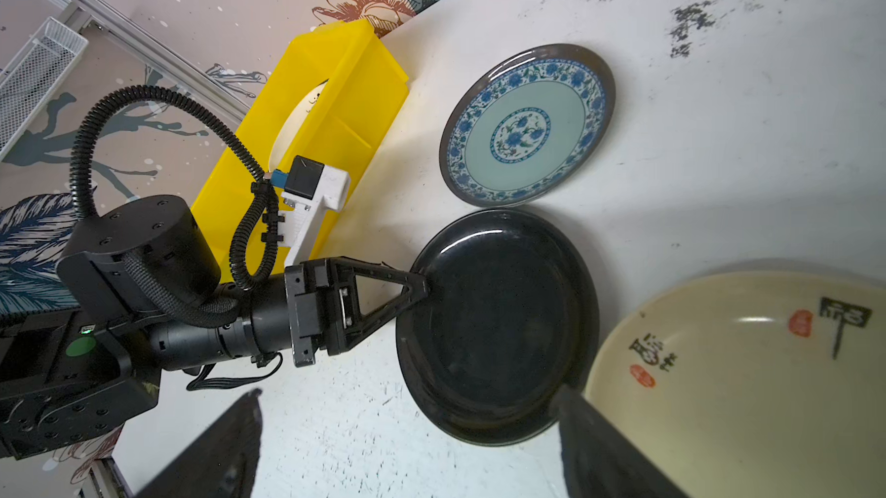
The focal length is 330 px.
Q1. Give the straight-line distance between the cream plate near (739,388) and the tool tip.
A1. 16.8 cm

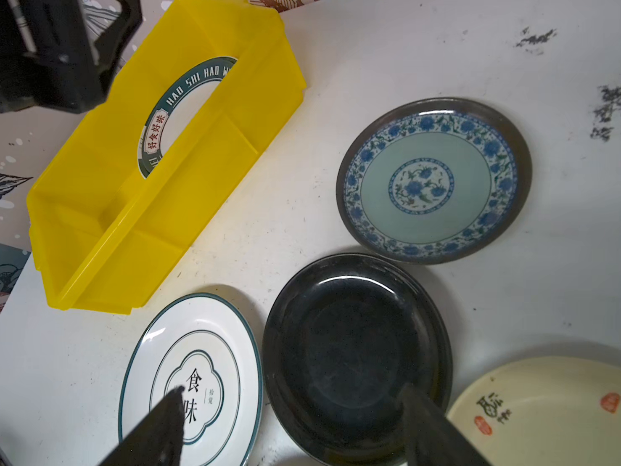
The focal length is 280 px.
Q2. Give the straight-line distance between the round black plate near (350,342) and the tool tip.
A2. 15.3 cm

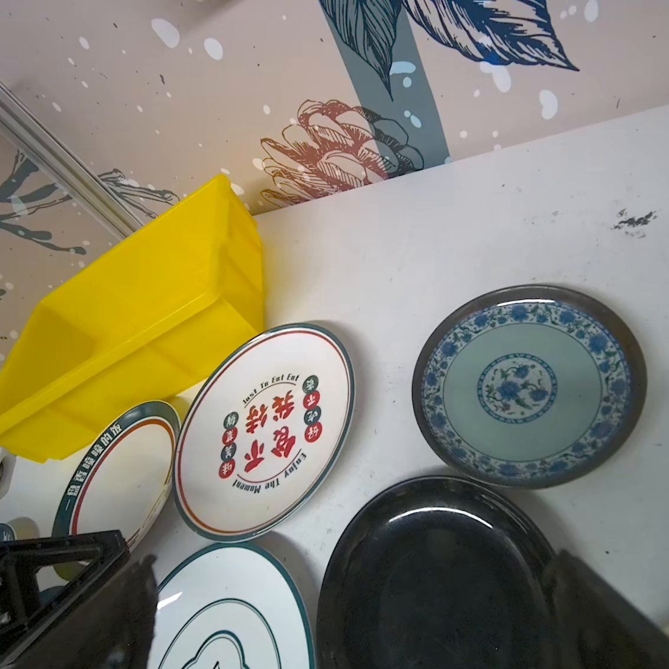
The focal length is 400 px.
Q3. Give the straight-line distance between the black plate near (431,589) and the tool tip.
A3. 17.7 cm

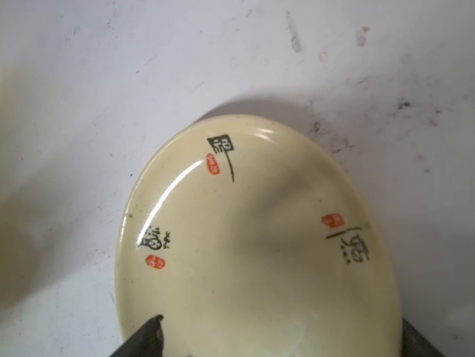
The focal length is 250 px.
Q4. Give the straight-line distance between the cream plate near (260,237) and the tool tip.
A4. 3.7 cm

